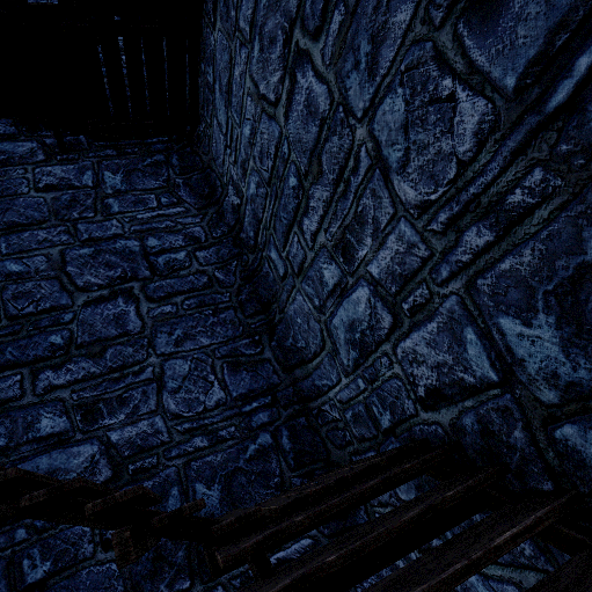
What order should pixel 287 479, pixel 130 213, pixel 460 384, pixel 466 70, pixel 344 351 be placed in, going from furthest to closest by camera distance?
pixel 130 213
pixel 287 479
pixel 344 351
pixel 460 384
pixel 466 70

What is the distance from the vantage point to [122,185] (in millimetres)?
6032

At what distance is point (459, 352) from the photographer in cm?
242

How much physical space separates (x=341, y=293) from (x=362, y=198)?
94 centimetres

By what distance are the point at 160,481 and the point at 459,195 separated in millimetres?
4046

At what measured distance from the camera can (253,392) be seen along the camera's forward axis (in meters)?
4.79

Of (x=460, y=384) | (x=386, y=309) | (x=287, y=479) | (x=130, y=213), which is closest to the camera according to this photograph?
(x=460, y=384)

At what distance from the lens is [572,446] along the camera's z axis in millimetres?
1893

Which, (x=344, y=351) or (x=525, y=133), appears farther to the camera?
(x=344, y=351)

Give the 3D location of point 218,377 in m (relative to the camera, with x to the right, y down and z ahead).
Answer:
(-1.04, 1.09, 4.78)

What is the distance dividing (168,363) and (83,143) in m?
4.30

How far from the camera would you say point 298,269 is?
14.0 ft

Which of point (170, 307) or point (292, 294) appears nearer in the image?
point (292, 294)

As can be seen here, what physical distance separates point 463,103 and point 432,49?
374 millimetres

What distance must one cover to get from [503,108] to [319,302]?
2.45 m

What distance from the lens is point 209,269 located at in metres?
5.61

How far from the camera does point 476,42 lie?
6.32ft

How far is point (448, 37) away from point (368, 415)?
2932 mm

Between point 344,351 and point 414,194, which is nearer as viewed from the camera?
point 414,194

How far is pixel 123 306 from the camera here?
4.96m

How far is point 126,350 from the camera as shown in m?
4.66

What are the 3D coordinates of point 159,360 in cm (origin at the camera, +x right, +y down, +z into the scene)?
(-180, 86, 469)

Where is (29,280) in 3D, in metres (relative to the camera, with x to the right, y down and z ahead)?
(-3.61, -0.19, 4.81)
